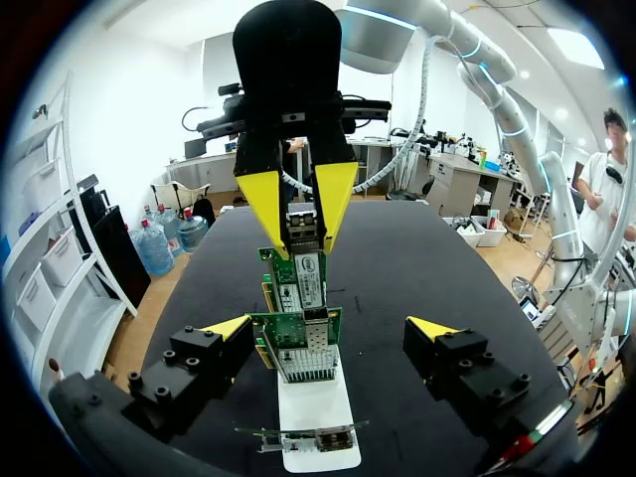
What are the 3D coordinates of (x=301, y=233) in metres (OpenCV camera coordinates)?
(-0.015, -0.006, 0.120)

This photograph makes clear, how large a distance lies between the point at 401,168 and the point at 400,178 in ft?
0.43

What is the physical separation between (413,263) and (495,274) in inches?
8.47

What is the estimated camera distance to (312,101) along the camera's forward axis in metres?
0.13

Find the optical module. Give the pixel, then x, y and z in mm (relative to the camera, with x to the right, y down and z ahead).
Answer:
(304,226), at (-13, -10, 120)

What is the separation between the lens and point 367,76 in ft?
7.01

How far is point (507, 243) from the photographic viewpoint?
1851 mm

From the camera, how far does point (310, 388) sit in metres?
0.20

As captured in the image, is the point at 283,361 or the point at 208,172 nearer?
the point at 283,361

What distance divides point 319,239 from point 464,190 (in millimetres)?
2081

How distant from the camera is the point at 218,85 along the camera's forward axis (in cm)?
196.4

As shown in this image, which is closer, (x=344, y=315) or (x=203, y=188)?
(x=344, y=315)

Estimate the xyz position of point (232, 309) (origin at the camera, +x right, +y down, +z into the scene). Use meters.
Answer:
(-0.156, 0.108, 0.303)

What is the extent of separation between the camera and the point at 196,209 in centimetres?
172.0

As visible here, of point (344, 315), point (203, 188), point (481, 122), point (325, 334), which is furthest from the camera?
point (481, 122)

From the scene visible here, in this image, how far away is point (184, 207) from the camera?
64.54 inches

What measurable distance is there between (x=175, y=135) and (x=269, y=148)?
10.042ft

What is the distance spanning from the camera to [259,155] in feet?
0.42
